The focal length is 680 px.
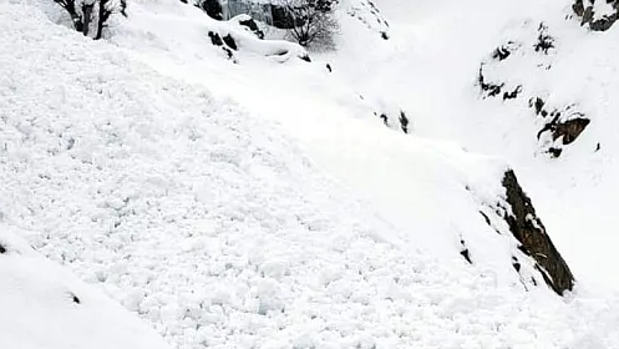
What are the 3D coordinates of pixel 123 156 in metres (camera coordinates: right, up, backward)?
(-3.76, 0.34, -14.47)

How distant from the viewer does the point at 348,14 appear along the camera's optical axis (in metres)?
42.3

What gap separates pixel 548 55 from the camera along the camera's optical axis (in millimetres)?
34101

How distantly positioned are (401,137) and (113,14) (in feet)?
41.6

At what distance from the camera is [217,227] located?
12413 millimetres

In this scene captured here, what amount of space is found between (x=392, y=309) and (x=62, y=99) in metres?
9.49

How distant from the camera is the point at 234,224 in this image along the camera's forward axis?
1253 centimetres

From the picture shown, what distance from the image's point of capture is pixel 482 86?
120 feet

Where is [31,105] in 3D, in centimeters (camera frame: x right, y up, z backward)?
(-605, 149, -1577)

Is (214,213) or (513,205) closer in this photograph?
(214,213)

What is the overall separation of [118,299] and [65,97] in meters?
7.23

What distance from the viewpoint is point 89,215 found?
41.5 feet

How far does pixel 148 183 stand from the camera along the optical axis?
1354 cm

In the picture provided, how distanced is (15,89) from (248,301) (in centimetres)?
895

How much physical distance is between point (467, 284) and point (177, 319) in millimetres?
5279

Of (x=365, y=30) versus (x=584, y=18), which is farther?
(x=365, y=30)

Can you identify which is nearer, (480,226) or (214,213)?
(214,213)

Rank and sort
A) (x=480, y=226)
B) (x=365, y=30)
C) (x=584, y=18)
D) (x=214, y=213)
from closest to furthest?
(x=214, y=213)
(x=480, y=226)
(x=584, y=18)
(x=365, y=30)

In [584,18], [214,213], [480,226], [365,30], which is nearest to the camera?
[214,213]

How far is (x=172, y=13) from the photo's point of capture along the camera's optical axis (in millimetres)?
31378

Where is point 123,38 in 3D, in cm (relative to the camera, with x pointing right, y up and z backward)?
(-636, 470, -2468)

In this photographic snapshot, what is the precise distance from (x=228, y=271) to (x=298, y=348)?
6.74ft

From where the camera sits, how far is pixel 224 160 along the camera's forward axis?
1492 centimetres
